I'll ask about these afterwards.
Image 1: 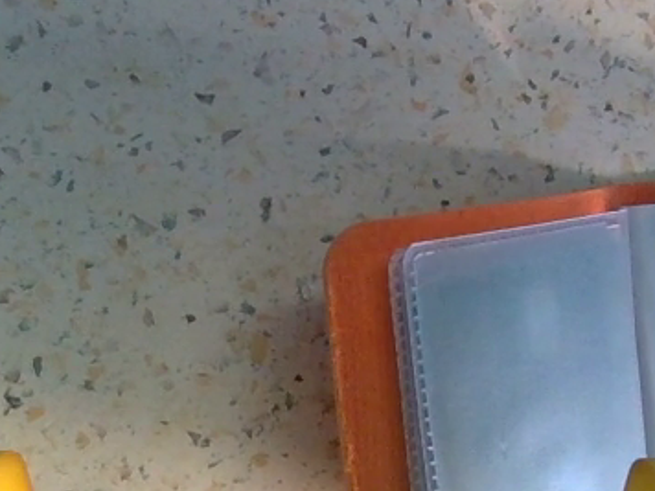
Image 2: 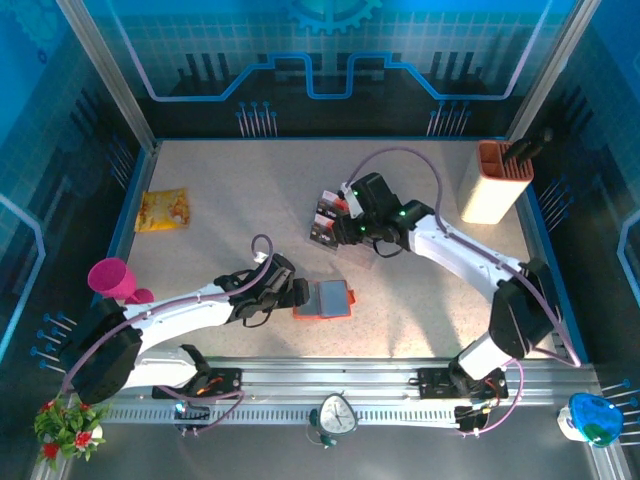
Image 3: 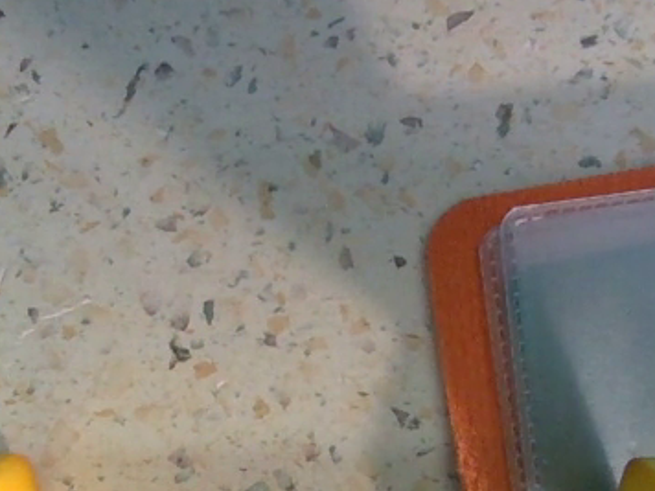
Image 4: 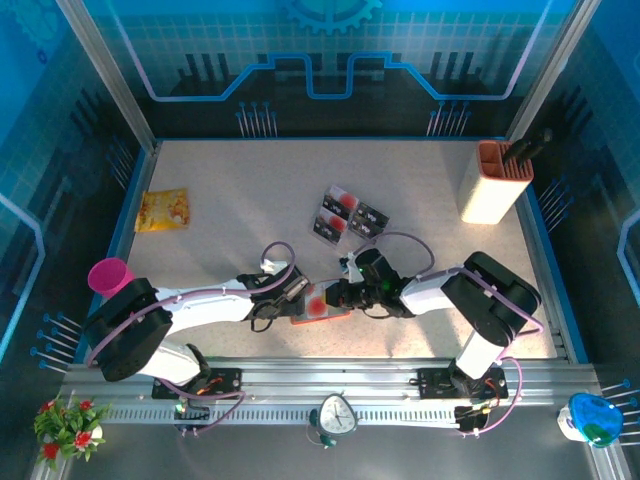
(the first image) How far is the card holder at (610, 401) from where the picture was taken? 128 mm
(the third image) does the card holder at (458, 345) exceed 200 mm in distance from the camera no
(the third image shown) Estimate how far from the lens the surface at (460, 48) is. 93 mm
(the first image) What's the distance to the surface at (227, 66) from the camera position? 124 mm
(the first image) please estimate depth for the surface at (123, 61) 118 mm
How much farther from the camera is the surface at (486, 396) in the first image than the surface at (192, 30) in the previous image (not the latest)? 22 mm
